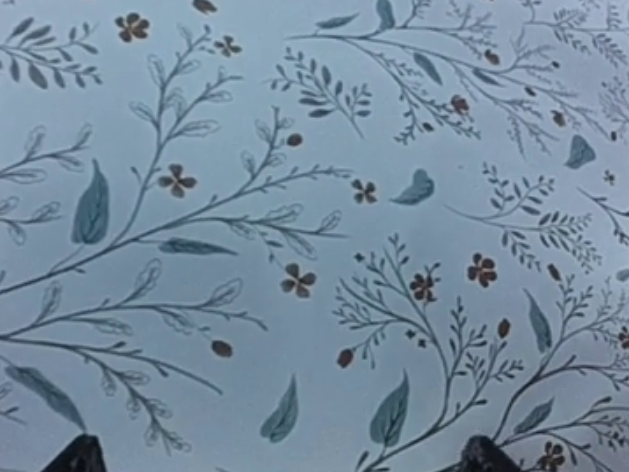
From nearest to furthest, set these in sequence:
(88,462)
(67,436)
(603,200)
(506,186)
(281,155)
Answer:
(88,462), (67,436), (281,155), (506,186), (603,200)

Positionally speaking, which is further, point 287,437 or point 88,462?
point 287,437

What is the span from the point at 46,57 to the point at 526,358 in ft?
0.838

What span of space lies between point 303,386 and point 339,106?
0.435 feet

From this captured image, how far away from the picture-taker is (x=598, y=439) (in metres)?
0.268

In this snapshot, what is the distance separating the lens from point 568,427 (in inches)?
10.38

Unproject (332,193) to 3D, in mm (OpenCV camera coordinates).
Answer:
(8, -18, 260)

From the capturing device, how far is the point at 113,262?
0.213 m

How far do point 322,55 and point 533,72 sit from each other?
0.148m

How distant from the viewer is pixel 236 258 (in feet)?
0.763

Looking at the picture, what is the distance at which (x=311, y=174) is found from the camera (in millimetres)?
259

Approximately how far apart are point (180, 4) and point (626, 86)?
322 millimetres

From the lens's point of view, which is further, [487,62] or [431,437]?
[487,62]

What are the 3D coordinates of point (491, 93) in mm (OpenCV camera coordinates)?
(102, -79, 326)

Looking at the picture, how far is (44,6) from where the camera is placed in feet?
0.781

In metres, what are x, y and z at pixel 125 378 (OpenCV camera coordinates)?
(-0.065, 0.051, 0.200)

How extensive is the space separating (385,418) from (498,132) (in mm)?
170

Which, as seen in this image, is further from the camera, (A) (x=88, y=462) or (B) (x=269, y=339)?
(B) (x=269, y=339)

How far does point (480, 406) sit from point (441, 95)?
0.161 meters

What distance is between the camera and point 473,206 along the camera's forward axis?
0.947ft

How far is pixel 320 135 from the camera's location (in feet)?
0.883

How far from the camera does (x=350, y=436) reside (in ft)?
0.734

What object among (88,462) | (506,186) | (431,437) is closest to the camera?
(88,462)
